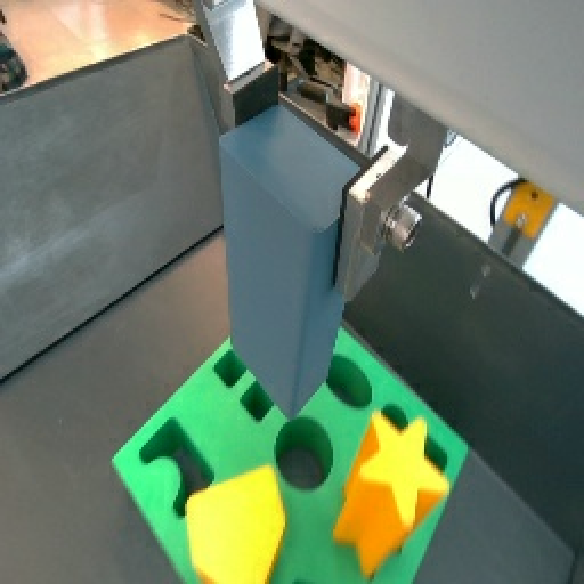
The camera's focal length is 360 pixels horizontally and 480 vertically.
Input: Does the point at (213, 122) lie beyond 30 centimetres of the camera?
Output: Yes
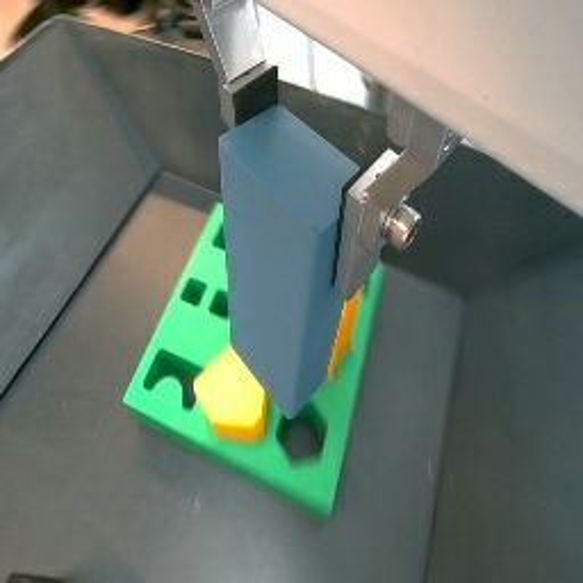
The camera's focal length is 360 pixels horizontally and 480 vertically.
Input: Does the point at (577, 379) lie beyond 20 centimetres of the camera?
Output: Yes
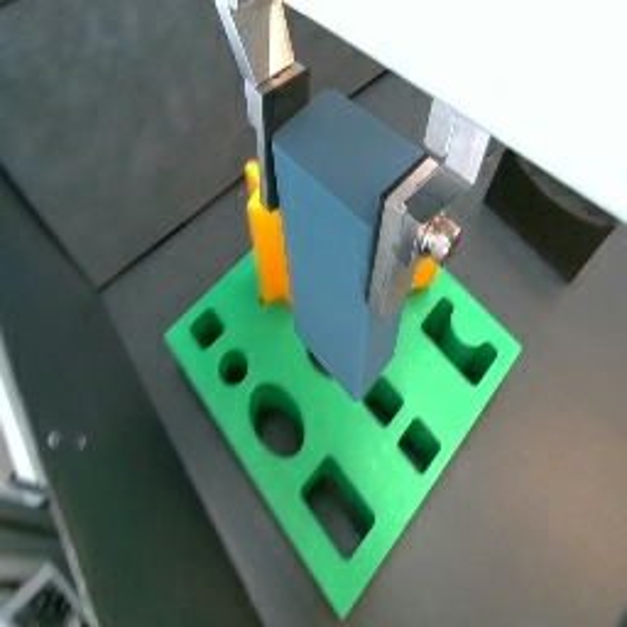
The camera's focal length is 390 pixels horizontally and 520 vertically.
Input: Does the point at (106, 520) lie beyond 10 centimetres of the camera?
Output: Yes
